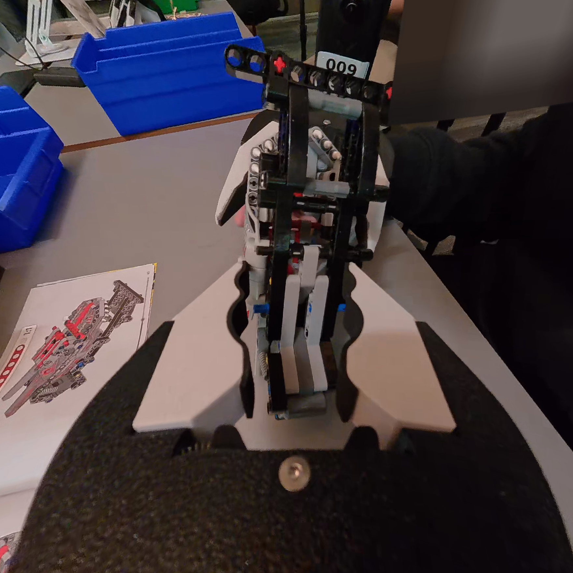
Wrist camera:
the table @ (146, 196) or the open instruction booklet @ (75, 339) nearer to camera
Tell me briefly.
=> The open instruction booklet, it seems.
Is the spot at pixel (197, 398) out past 0.09 metres from the camera?
=> No
The spot at pixel (24, 46) farther than the lego model @ (306, 237) by in m? A rough figure will do. Tell me briefly.
=> Just about 0.75 metres.
Could you estimate how far the spot at pixel (567, 388) is from the camera in m? A rough figure will do. Tell me briefly.
=> About 0.18 metres.
Do you think the spot at pixel (171, 341) or the spot at pixel (246, 110) is closer to the camera? Tell me briefly.
=> The closer one is the spot at pixel (171, 341).
Tell me which of the spot at pixel (299, 250) and the spot at pixel (255, 158) sits nearer to the lens. Tell me briefly.
=> The spot at pixel (299, 250) sits closer.
Determine the distance from the table @ (146, 196) to the lego model @ (306, 237). In m, please. A rough figure will do. Tell me briefly.
=> Straight line: 0.33 metres.
